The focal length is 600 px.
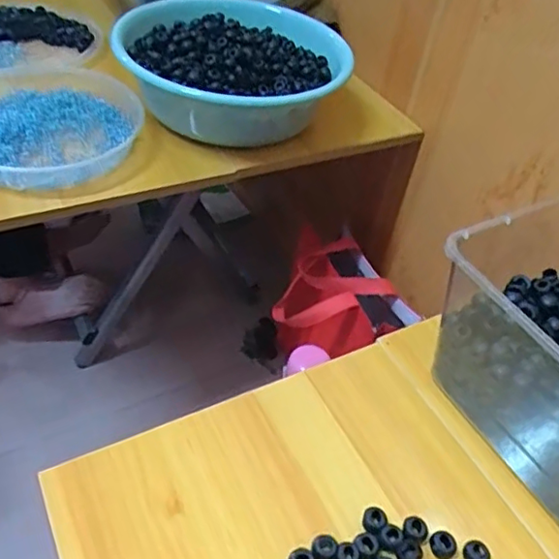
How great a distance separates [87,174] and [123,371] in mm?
501

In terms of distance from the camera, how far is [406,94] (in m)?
0.847

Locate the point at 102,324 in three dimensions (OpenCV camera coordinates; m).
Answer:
(-0.301, 0.075, 1.018)

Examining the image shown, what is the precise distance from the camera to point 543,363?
448 millimetres

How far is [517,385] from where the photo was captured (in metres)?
0.423

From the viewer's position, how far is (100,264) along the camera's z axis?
116.1 cm

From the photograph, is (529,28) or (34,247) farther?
(34,247)

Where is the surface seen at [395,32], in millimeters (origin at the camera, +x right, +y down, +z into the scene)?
(166, -354, 836)

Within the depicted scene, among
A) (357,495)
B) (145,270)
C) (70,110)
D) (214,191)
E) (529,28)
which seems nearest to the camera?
(357,495)

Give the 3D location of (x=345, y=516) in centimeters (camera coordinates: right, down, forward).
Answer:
(4.6, 16.4, 42.0)

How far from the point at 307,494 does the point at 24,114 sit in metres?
0.562

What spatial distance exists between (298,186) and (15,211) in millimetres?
775

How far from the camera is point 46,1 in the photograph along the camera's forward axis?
98.4 centimetres

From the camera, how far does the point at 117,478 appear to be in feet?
1.421

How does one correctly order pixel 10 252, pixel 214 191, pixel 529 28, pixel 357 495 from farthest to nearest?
pixel 214 191 > pixel 10 252 > pixel 529 28 > pixel 357 495

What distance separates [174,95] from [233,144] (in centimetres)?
10.2

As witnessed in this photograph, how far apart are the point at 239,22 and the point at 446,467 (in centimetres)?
59.5

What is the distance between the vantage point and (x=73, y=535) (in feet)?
1.320

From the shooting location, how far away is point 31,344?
1.057 m

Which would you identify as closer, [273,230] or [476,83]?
[476,83]

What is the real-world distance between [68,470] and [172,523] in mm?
86

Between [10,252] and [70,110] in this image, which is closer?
[70,110]

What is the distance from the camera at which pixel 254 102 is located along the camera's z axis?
2.111ft
